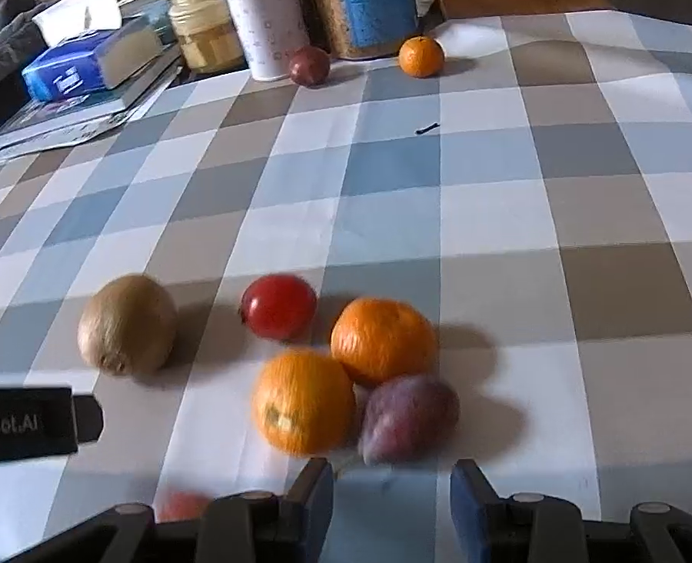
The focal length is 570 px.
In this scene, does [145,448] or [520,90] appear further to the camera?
[520,90]

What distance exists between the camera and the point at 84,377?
0.304 metres

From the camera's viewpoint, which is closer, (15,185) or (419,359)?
(419,359)

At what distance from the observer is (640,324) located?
0.791 ft

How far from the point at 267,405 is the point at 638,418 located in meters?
0.150

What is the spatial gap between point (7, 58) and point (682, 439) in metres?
1.061

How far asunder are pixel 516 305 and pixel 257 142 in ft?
0.858

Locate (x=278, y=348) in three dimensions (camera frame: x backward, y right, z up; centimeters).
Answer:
(-28.3, -3.3, -3.3)

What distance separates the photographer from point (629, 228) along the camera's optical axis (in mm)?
286

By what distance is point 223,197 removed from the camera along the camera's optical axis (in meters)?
0.396

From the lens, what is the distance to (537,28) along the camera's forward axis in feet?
1.536

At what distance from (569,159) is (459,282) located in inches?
4.95

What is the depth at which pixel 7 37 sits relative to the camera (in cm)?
87.0

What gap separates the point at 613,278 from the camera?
0.865 ft

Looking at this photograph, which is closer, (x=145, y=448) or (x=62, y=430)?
(x=62, y=430)

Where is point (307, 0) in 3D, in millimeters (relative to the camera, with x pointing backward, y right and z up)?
(-509, -41, 272)

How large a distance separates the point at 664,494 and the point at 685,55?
0.407 meters

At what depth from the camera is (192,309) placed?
1.051 ft

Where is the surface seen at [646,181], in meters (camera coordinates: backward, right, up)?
(-0.310, 0.179, 0.064)

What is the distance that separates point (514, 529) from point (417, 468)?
13.3 centimetres

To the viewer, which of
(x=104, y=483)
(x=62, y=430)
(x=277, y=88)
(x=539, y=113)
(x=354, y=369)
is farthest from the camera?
(x=277, y=88)

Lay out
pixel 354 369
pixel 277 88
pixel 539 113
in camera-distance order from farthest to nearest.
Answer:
pixel 277 88 > pixel 539 113 > pixel 354 369

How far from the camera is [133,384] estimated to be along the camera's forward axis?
290 millimetres
